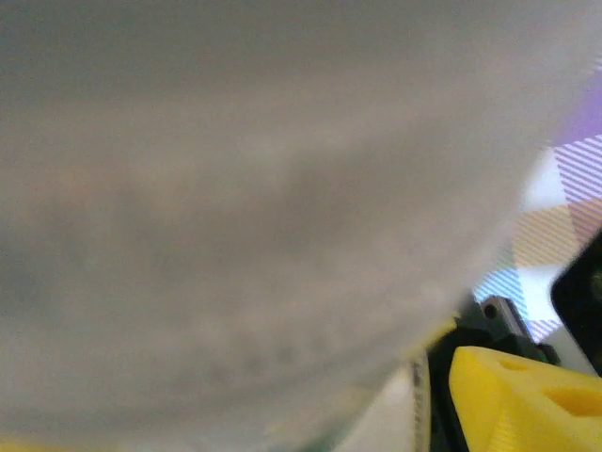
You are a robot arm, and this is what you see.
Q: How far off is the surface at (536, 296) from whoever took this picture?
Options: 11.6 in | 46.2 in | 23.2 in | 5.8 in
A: 23.2 in
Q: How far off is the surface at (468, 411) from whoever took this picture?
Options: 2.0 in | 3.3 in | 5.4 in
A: 3.3 in
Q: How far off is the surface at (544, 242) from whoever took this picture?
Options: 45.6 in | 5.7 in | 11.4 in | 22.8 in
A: 22.8 in
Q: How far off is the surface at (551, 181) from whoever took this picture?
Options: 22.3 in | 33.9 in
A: 22.3 in
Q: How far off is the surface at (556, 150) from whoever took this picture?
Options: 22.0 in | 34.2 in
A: 22.0 in
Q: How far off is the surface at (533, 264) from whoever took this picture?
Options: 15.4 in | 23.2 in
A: 23.2 in
